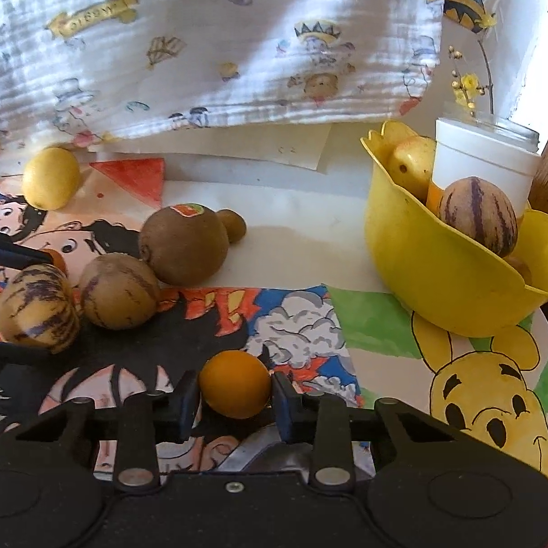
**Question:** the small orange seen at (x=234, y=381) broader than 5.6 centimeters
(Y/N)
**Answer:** N

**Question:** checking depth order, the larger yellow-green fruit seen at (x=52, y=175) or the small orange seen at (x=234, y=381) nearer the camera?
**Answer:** The small orange

